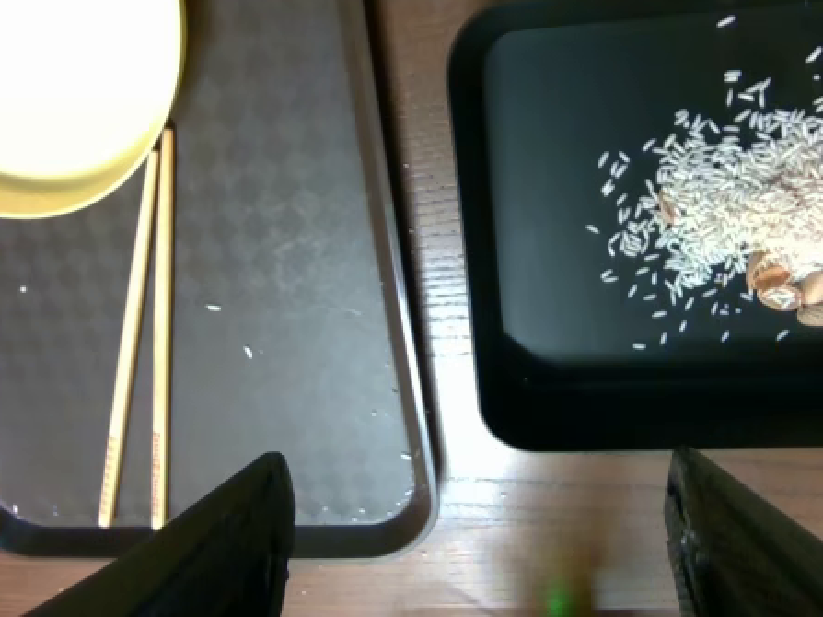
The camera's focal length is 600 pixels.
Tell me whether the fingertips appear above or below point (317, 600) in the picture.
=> Above.
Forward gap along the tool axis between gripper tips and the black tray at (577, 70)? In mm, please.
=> Approximately 186mm.
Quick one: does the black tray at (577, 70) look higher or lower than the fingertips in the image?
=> Higher.
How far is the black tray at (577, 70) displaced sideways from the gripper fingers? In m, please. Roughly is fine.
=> Right 0.04m.
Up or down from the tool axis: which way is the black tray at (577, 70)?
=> Up.
